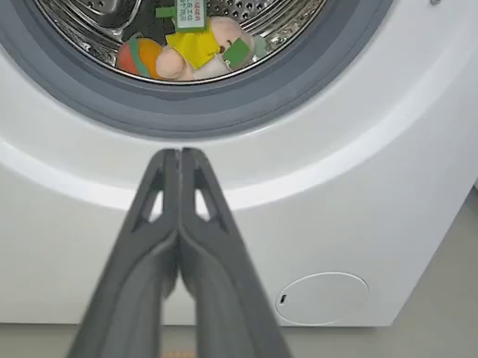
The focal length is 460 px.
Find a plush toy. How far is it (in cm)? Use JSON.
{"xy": [207, 53], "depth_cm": 52.2}
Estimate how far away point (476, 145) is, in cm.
42.8
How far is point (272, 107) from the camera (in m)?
0.416
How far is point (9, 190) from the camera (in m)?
0.443
